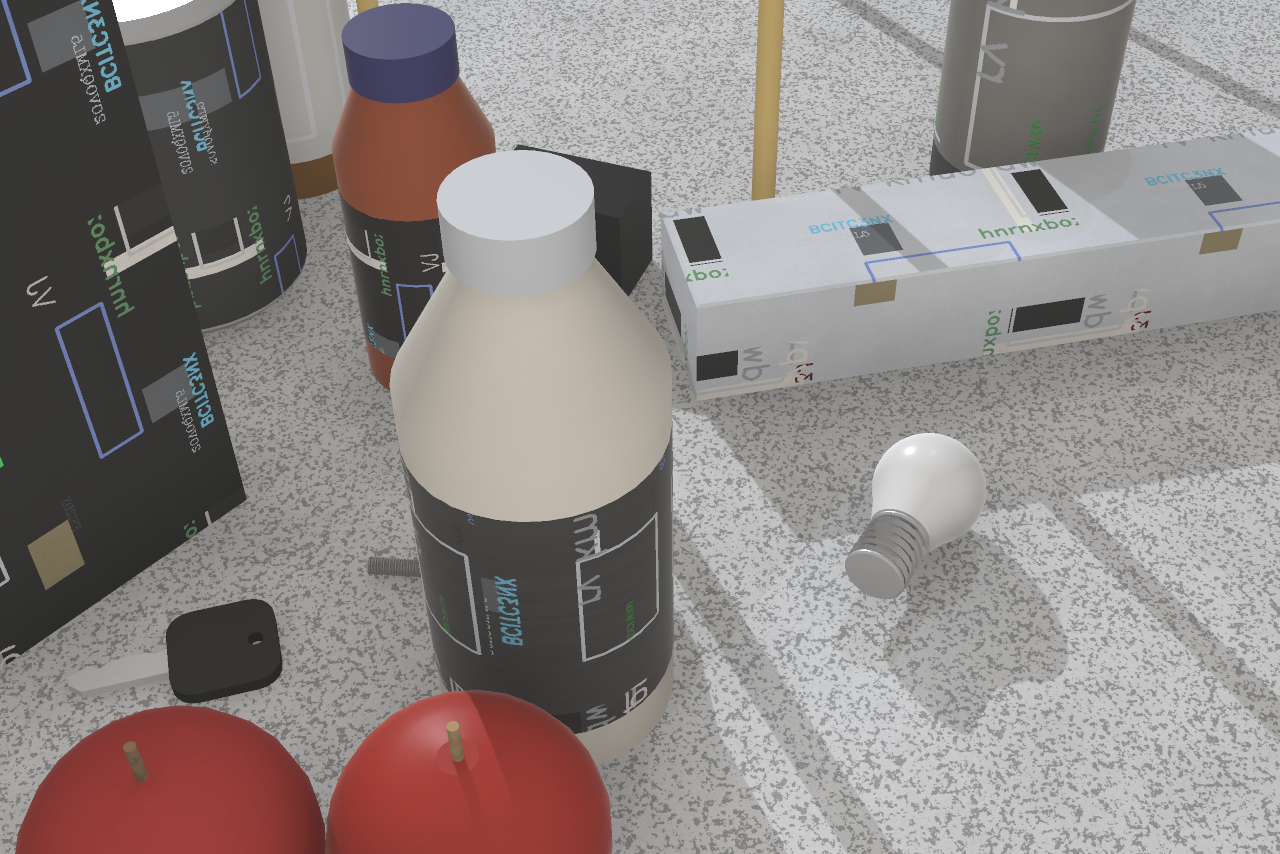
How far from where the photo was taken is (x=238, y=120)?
0.464 metres

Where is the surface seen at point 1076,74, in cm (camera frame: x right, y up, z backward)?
(13.8, 11.2, -50.0)

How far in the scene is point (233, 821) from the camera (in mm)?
311

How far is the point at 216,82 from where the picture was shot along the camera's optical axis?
45.1 cm

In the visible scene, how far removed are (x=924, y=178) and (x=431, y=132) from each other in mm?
162

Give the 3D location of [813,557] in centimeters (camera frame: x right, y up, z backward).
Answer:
(4.7, -3.6, -42.9)

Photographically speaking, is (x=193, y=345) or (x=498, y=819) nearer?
(x=498, y=819)

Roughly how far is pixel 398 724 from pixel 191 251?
0.207 meters

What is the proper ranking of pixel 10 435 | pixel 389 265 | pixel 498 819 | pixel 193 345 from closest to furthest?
pixel 498 819, pixel 10 435, pixel 193 345, pixel 389 265

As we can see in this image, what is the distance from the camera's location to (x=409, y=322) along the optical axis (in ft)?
1.501

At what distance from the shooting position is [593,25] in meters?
0.645

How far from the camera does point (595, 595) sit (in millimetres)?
339

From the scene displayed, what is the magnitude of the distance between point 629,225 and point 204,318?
0.137 metres

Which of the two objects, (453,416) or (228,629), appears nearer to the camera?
(453,416)

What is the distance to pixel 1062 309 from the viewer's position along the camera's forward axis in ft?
1.579

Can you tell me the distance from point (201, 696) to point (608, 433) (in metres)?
0.148

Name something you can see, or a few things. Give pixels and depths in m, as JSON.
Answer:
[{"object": "bottle", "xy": [400, 162], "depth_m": 0.423}, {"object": "bulb", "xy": [915, 510], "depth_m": 0.408}]

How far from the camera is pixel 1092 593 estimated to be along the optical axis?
41.8 centimetres
